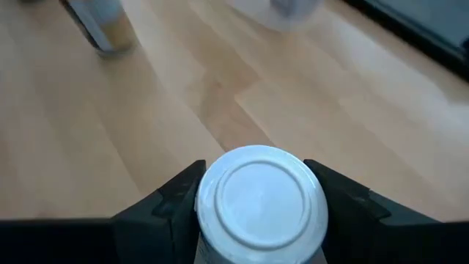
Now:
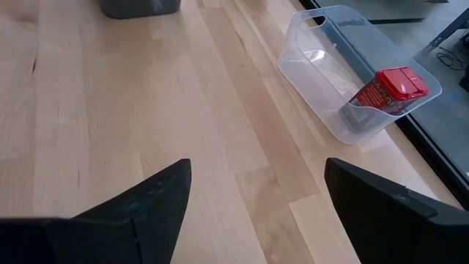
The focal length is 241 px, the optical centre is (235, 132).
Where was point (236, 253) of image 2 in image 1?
[193, 149]
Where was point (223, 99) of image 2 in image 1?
[155, 35]
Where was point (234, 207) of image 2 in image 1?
[184, 116]
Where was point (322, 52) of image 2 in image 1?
out of view
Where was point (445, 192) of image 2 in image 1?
[393, 38]
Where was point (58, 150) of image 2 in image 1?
[24, 124]
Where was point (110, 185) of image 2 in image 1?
[74, 134]
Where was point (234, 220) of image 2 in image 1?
[185, 126]
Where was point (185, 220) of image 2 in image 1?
[143, 139]
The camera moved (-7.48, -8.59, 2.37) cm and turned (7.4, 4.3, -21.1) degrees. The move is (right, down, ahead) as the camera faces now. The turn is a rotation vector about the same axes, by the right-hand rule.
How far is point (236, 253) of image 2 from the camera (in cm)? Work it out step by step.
Same point in image 1: (193, 149)
Lens distortion: small
Corrected for the turn = (193, 149) rotated by (-7.4, -4.3, 21.1) degrees = (165, 160)
Shift in y = 160 - 253 = -93 px
Pixels from centre = 160 - 132 = 28 px
Depth = (focal length × move down - pixels from centre × move ahead) / shift = (241 × (-8.59) - 28 × 2.37) / (-93) = (-2070.19 - 66.36) / (-93) = -2136.55 / (-93) = 23.0 cm
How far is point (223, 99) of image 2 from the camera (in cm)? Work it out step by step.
Same point in image 1: (155, 35)
Lens distortion: small
Corrected for the turn = (155, 35) rotated by (-7.4, -4.3, 21.1) degrees = (173, 43)
Shift in y = 43 - 99 = -56 px
Pixels from centre = 43 - 132 = -89 px
Depth = (focal length × move down - pixels from centre × move ahead) / shift = (241 × (-8.59) - (-89) × 2.37) / (-56) = (-2070.19 - (-210.93)) / (-56) = -1859.26 / (-56) = 33.2 cm
